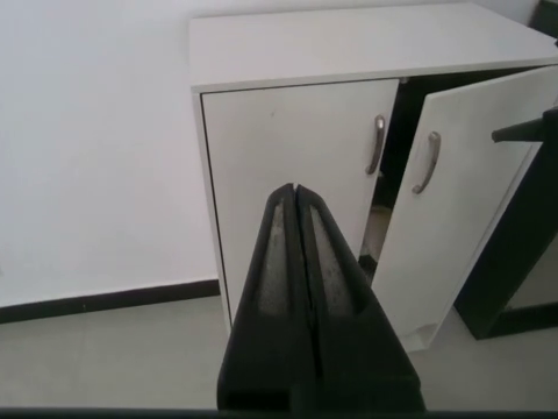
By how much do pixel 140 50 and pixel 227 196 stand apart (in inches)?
13.49

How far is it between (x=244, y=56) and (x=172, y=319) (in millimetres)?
826

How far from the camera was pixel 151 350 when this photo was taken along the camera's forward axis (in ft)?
3.351

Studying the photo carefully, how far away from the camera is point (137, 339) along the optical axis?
1.044 meters

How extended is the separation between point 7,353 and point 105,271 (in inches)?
13.95

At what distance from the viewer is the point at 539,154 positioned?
0.785 metres

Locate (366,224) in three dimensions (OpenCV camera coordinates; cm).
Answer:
(14.9, 2.5, 65.7)

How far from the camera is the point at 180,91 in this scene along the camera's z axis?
28.78 inches

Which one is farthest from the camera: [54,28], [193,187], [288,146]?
[193,187]

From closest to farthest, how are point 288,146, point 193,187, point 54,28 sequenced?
point 288,146, point 54,28, point 193,187

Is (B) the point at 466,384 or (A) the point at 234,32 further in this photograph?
(B) the point at 466,384

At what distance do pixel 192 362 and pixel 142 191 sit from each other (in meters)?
0.479

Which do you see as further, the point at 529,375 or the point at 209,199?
the point at 529,375

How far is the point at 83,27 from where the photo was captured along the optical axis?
24.84 inches

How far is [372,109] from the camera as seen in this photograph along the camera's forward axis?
1.660 feet

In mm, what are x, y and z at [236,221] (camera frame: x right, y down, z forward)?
(-65, 19, 577)

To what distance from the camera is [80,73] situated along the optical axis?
0.676 meters

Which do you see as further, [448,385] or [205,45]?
[448,385]

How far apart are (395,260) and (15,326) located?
3.481 feet

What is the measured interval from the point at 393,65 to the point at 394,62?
0.014m

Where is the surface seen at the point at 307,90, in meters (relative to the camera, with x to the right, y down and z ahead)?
(0.034, -0.144, 0.465)

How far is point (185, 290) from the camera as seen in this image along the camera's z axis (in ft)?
3.642

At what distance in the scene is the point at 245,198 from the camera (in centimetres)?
55.2
